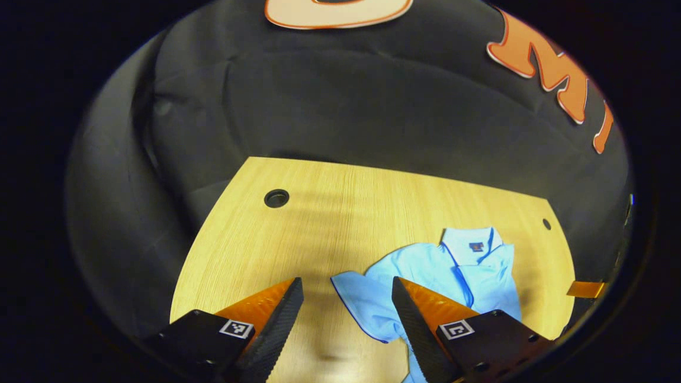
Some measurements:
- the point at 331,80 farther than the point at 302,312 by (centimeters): 9.0
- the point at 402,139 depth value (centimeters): 40.2
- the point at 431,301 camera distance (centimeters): 9.3
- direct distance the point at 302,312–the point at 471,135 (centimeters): 51.3
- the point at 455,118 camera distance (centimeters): 31.6
